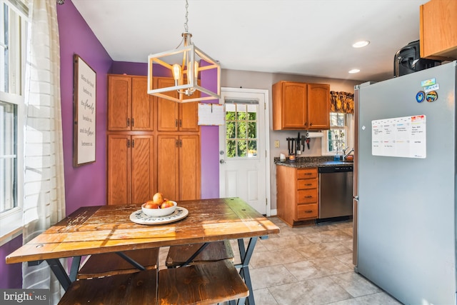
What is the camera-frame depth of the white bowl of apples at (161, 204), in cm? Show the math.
Opposite edges: (141, 205), (177, 205)
Physical span across the view ~ 22.9 cm
Span in the image = 177 - 141 = 36 px
Focal length ~ 230 px
Distance from the camera = focal length * physical span / span in the image = 230 * 22.9 / 36 = 146.3 cm
